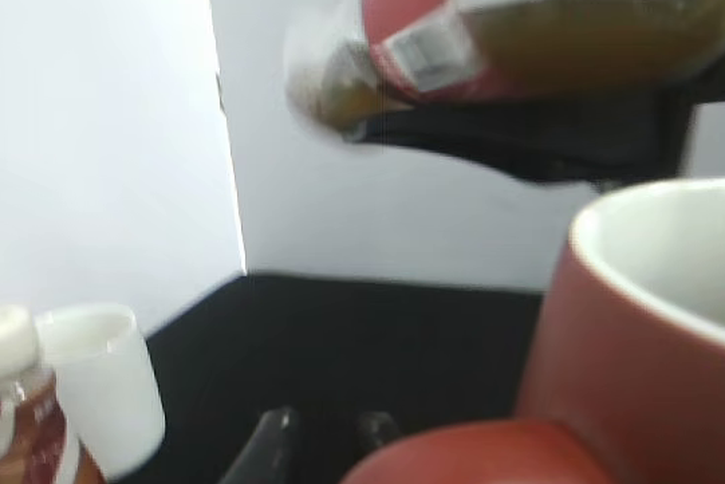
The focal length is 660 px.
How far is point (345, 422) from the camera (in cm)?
45.8
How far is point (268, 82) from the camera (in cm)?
69.9
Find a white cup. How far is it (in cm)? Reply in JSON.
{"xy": [127, 398], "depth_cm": 41.8}
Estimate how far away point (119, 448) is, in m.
0.42
